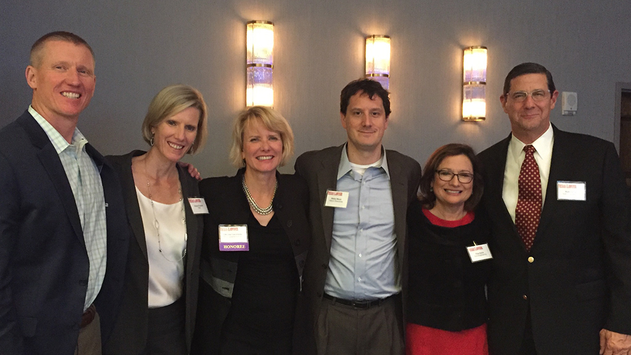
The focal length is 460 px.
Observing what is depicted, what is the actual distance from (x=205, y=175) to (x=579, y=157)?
7.90 feet

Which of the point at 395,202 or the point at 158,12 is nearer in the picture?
the point at 395,202

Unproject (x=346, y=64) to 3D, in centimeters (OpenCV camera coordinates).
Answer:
(25, -91, 374)

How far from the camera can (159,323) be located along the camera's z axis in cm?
207

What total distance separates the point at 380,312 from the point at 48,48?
1.86 m

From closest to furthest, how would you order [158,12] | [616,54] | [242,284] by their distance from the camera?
[242,284] → [158,12] → [616,54]

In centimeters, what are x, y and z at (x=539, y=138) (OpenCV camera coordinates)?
(111, -19, 229)

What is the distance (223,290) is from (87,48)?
1.17m

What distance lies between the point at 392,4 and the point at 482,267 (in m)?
2.47

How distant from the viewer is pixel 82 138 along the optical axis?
1.84m

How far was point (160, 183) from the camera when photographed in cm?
222

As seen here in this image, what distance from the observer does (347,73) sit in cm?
374

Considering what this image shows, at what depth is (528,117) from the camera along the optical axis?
88.3 inches

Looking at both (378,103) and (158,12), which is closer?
(378,103)

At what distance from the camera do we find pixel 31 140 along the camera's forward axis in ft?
5.32

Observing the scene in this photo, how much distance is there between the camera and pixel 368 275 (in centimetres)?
230

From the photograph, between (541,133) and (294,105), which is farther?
(294,105)

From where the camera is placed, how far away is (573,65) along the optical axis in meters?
4.55

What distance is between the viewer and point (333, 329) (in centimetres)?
230

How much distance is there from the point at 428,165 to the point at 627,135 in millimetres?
3747

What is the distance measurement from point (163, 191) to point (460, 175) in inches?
57.0

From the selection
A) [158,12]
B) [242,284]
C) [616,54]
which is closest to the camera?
[242,284]

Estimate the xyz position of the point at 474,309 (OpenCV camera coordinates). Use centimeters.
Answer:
(77, 64, 226)
